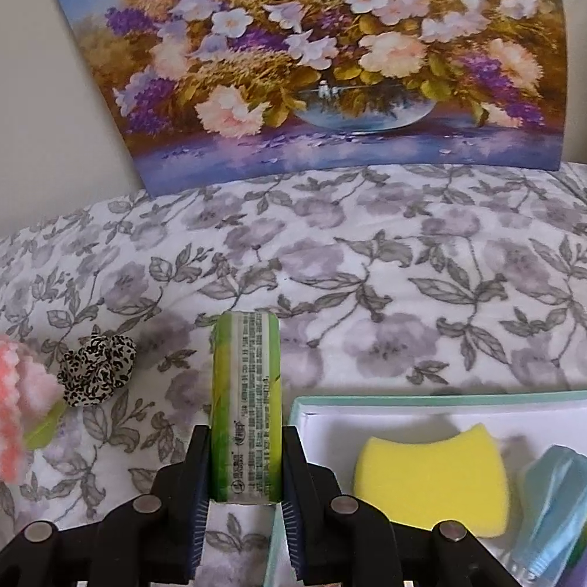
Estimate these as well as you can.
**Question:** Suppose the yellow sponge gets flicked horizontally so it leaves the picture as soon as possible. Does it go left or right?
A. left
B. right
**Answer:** B

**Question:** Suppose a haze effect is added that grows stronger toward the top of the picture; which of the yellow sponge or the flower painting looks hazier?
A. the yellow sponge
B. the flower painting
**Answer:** B

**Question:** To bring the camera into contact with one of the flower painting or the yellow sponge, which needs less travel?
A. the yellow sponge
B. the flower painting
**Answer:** A

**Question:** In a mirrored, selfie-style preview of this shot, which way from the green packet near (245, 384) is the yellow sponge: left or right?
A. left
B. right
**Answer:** A

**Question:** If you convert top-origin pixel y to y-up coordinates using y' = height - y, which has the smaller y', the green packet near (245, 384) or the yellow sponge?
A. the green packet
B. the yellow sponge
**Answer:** B

